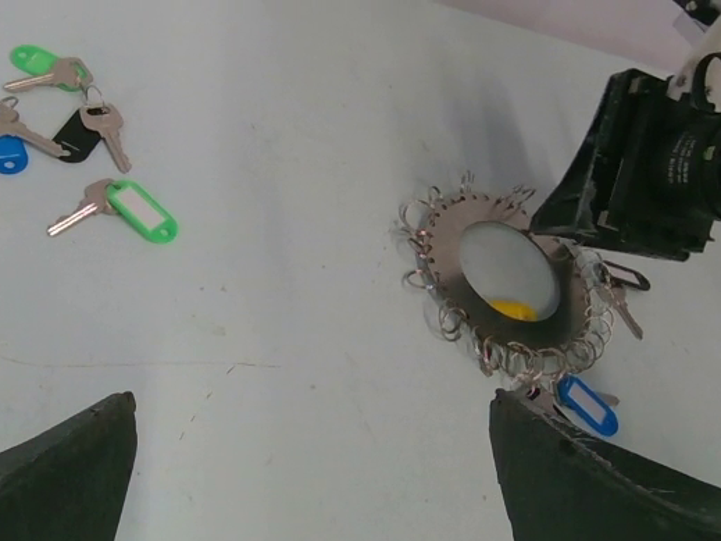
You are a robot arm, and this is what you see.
If the blue tag @ 0,150 is handed over to where the yellow tag @ 511,306 sits, which way does it travel in the image, right or left?
=> Right
If you flipped this picture across its horizontal axis, on which side of the yellow tag @ 511,306 would the blue tag @ 0,150 be: right or left?
=> Left
